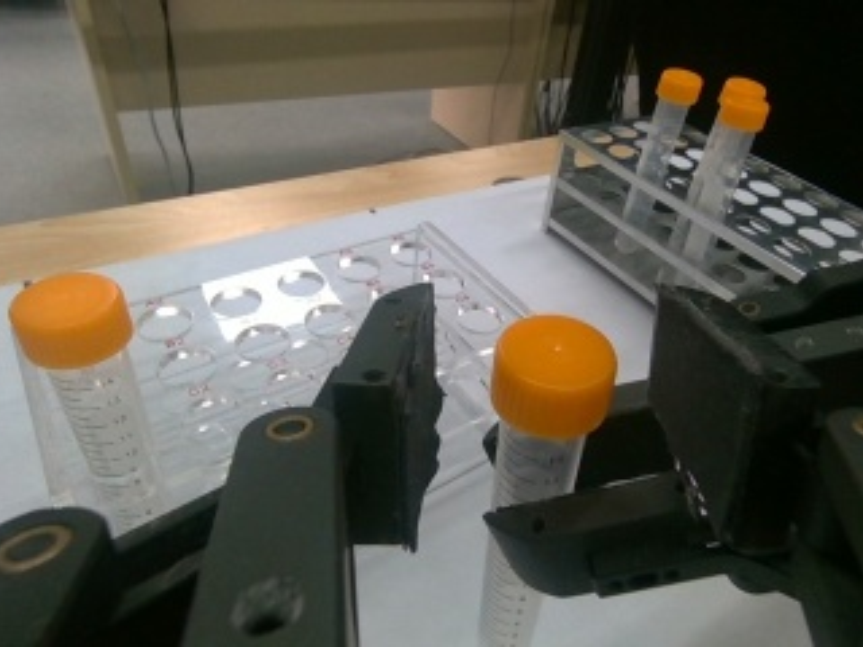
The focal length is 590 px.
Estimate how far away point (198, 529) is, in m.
0.070
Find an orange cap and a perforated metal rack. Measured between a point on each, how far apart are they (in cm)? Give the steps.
Orange cap: at (554, 357), depth ≈ 9.8 cm
Perforated metal rack: at (794, 230), depth ≈ 29.9 cm
Gap in the image plane ≈ 15.6 cm
Depth gap = 29.9 - 9.8 = 20.1 cm
Distance = √(gap in the image plane² + depth gap²) = √(15.6² + 20.1²) = 25.4 cm
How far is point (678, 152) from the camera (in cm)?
36.4
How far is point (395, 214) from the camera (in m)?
0.407
